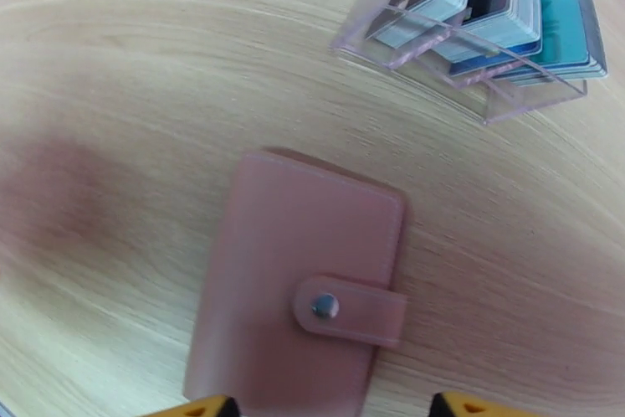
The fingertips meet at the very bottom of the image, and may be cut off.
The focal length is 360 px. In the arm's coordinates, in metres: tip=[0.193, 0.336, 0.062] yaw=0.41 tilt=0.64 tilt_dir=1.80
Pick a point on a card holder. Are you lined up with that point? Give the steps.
Card holder: pixel (299, 310)
Going straight down, the gripper lands at: (321, 376)
Offset right in the image ~ -0.009 m
Offset up in the image ~ 0.028 m
Image right, in the arm's axes = (cos(yaw), sin(yaw)) = (cos(0.41), sin(0.41)) = (0.917, 0.399)
Image up, in the arm's axes = (-sin(yaw), cos(yaw)) = (-0.399, 0.917)
Move = offset right * image right + offset up * image up = -0.009 * (0.917, 0.399) + 0.028 * (-0.399, 0.917) = (-0.019, 0.022) m
Goal = tip + move = (0.193, 0.336) + (-0.019, 0.022) = (0.174, 0.358) m
Length of the move = sqrt((-0.019)**2 + 0.022**2) = 0.029 m
Lined up (within 0.02 m)? 0.029 >= 0.02, so no
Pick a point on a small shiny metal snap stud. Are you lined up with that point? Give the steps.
Small shiny metal snap stud: pixel (324, 306)
Going straight down, the gripper lands at: (321, 376)
Offset right in the image ~ 0.001 m
Offset up in the image ~ 0.029 m
Image right, in the arm's axes = (cos(yaw), sin(yaw)) = (cos(0.41), sin(0.41)) = (0.917, 0.399)
Image up, in the arm's axes = (-sin(yaw), cos(yaw)) = (-0.399, 0.917)
Move = offset right * image right + offset up * image up = 0.001 * (0.917, 0.399) + 0.029 * (-0.399, 0.917) = (-0.011, 0.027) m
Goal = tip + move = (0.193, 0.336) + (-0.011, 0.027) = (0.182, 0.363) m
Length of the move = sqrt((-0.011)**2 + 0.027**2) = 0.029 m
Lined up (within 0.02 m)? 0.029 >= 0.02, so no
